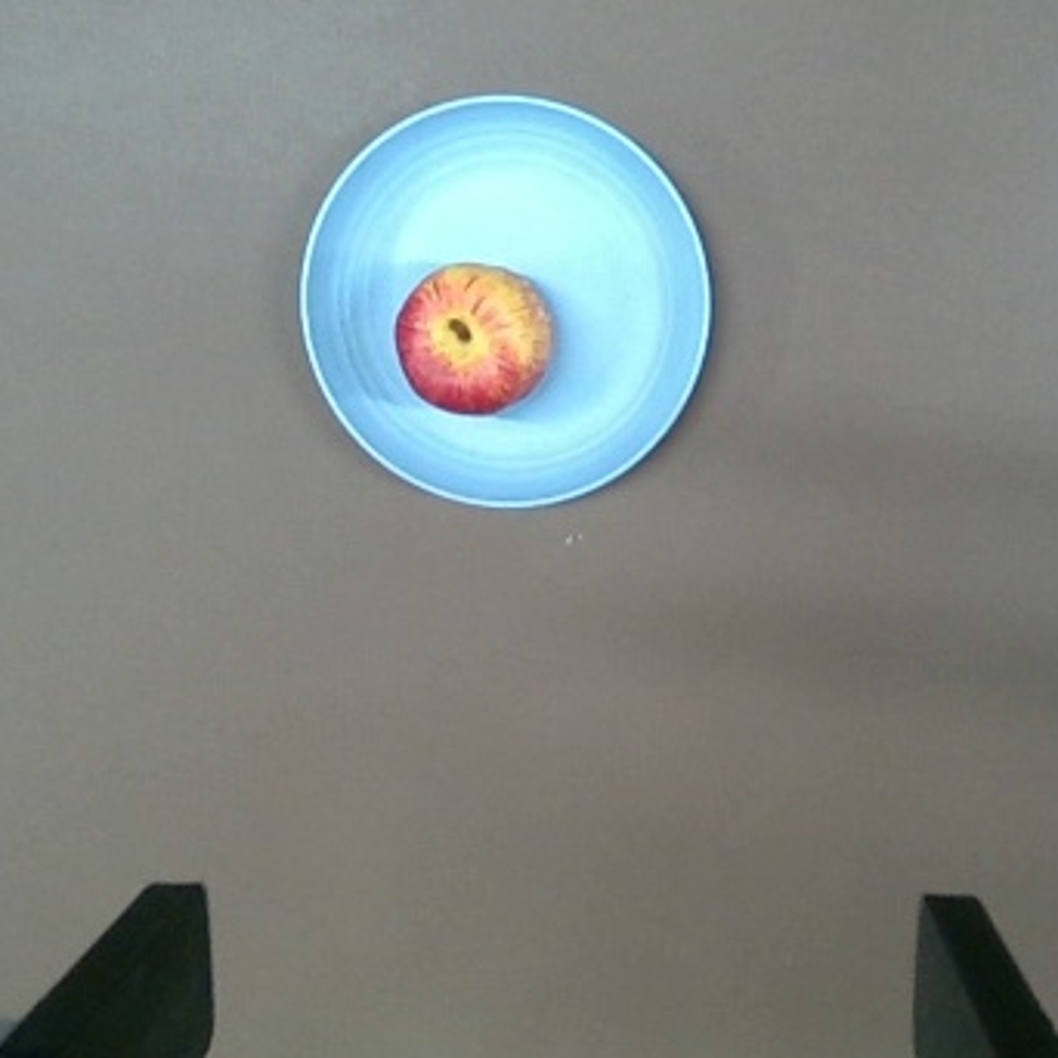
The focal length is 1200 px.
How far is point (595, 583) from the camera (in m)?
0.640
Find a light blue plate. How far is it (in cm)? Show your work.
Position in the image: (524, 187)
Edge pixels: (301, 301), (709, 301)
Size in the image = 709 - 301 = 408 px
Actual size ≈ 19.9 cm
Distance = focal length · actual size / size in the image = 1200 · 19.9 / 408 = 58.5 cm
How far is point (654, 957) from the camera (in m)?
0.689
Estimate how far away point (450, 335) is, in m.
0.549
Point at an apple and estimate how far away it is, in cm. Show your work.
Position in the image: (477, 335)
Edge pixels: (397, 338), (552, 338)
Size in the image = 552 - 397 = 155 px
Actual size ≈ 7.1 cm
Distance = focal length · actual size / size in the image = 1200 · 7.1 / 155 = 55.0 cm
